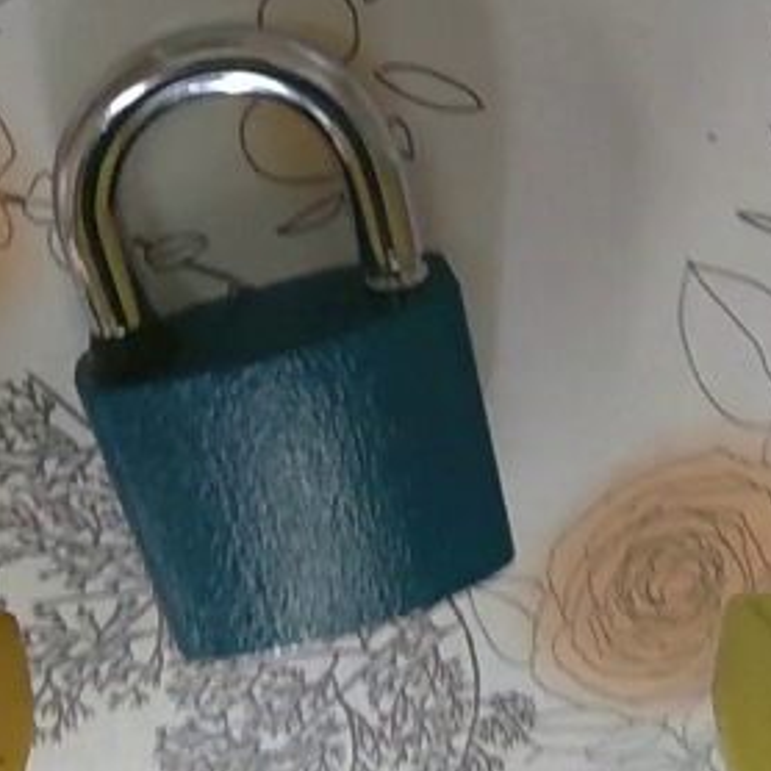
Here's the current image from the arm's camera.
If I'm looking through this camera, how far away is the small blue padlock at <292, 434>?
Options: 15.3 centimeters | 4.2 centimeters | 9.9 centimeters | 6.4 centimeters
9.9 centimeters
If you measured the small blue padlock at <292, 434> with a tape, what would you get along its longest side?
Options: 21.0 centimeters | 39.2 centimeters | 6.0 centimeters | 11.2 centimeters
6.0 centimeters
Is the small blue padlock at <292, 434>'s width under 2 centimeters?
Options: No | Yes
No
